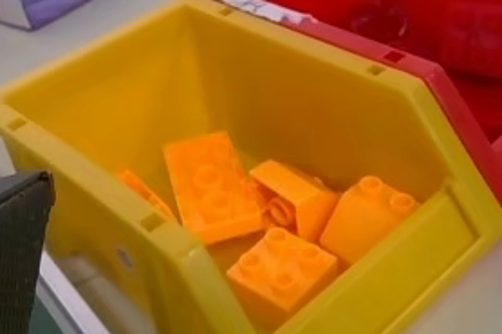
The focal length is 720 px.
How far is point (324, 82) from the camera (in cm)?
28.9
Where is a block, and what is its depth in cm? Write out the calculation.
Location: (369, 210)
Opposite edges: (325, 250), (394, 188)
Size in pixels = sqrt((394 - 325)**2 + (250 - 188)**2) = 93 px
Actual size ~ 3.7 cm
Depth = focal length * actual size / size in pixels = 720 * 3.7 / 93 = 28.6 cm
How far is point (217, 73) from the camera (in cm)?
34.9
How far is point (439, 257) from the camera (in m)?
0.251
